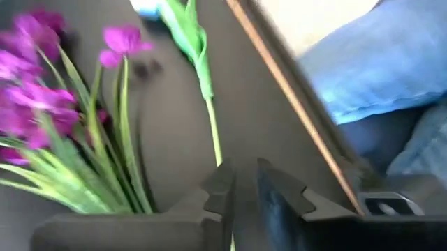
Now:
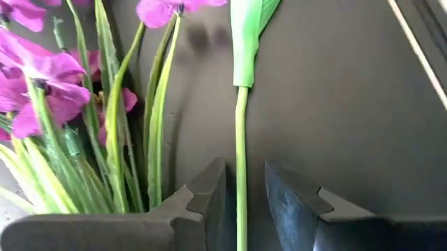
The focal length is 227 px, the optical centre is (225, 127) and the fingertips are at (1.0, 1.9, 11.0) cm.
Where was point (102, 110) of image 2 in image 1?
[84, 125]
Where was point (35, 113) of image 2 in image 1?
[45, 131]
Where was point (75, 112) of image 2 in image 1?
[64, 128]
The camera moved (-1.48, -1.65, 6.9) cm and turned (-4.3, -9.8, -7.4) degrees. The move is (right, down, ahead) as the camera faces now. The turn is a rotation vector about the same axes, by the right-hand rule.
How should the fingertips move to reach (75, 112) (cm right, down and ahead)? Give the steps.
Match in image 1: (64, 128)
Lens distortion: small
Corrected for the turn = (64, 128) rotated by (4.3, 9.8, 7.4) degrees = (118, 95)
Disparity in x = 118 − 75 = 43 px
Pixels from centre = 118 − 225 = -107 px
Depth = (focal length × move right − pixels from centre × move ahead) / disparity = (227 × (-1.48) − (-107) × 6.9) / 43 = (-335.96 − (-738.3)) / 43 = 402.34 / 43 = 9.4 cm
Right of the camera = (x − centre x) × depth / focal length = (75 − 225) × 9.4 / 227 = -6.2 cm
Down from the camera = (y − centre y) × depth / focal length = (112 − 127) × 9.4 / 227 = -0.6 cm
From the fingertips = (right, down, depth) − fingertips = (-6.2, -0.6, 9.4) − (1.0, 1.9, 11.0) = (-7.2, -2.5, -1.6) cm
Is that point where the fingertips would close? no
